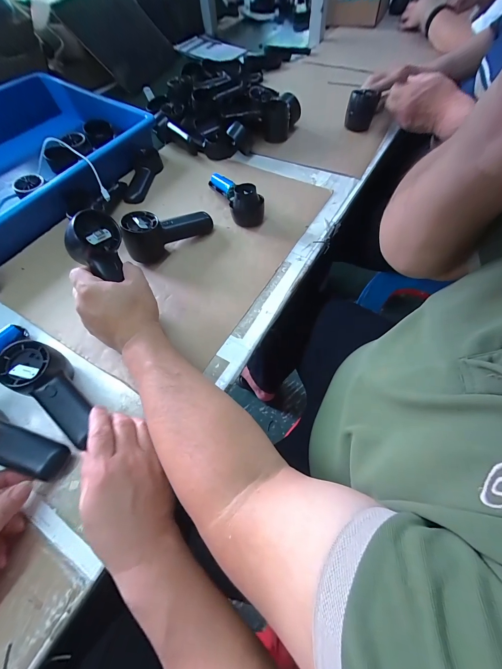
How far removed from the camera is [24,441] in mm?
310

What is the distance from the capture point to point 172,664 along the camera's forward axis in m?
0.21

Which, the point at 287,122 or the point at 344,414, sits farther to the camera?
the point at 287,122

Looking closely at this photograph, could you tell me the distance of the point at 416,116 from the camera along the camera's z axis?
55.2 cm

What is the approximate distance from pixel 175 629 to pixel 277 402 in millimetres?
874

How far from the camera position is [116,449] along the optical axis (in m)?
0.28

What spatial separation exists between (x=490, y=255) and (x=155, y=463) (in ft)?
1.26

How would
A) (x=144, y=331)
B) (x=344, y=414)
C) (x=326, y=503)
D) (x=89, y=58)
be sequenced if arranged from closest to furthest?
1. (x=326, y=503)
2. (x=344, y=414)
3. (x=144, y=331)
4. (x=89, y=58)

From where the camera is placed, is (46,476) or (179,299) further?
(179,299)

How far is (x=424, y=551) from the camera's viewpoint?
145 mm

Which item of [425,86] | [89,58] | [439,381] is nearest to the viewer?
[439,381]

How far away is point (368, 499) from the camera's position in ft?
0.65

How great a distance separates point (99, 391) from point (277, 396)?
2.614 ft

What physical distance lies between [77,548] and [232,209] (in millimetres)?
505

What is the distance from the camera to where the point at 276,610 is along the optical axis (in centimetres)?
17.5

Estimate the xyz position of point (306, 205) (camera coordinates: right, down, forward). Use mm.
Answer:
(107, -249, 541)

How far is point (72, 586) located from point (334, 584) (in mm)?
267

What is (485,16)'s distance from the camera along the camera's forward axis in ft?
2.22

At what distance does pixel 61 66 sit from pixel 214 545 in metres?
1.30

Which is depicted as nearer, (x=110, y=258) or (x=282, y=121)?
(x=110, y=258)

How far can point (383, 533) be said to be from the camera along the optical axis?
0.525 ft

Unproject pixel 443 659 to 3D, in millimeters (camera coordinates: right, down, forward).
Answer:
(77, 130, 112)

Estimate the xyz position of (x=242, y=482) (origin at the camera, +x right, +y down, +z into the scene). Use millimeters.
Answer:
(-7, 123, 231)
